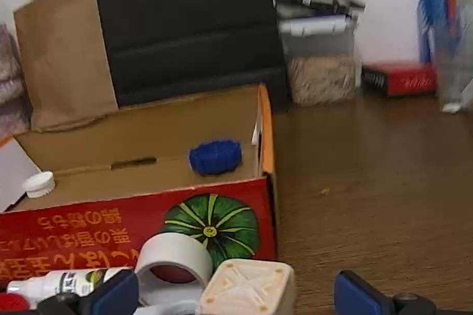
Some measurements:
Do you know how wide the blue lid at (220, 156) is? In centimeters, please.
Roughly 5.3cm
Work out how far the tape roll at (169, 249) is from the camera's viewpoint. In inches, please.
Roughly 8.3in
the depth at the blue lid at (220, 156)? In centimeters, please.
Roughly 38.3cm
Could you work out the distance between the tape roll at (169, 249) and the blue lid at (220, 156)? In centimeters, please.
Roughly 18.5cm
